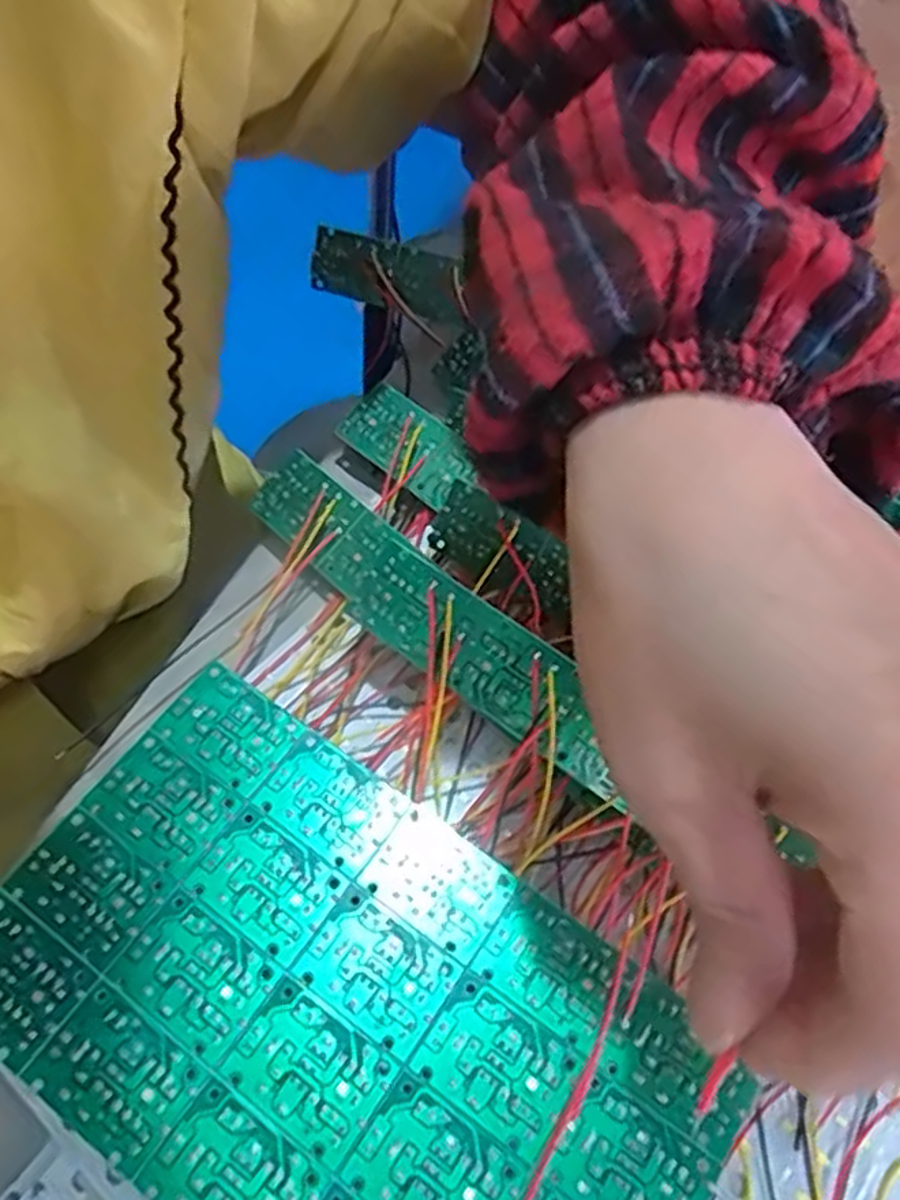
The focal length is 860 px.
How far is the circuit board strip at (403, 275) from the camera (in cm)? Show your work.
Edges: (310, 261), (464, 313)
Actual span ≈ 6.6 cm
Span in pixels = √((464 - 310)² + (313 - 261)²) = 163 px
Distance from the camera = focal length · actual span / span in pixels = 860 · 6.6 / 163 = 34.8 cm
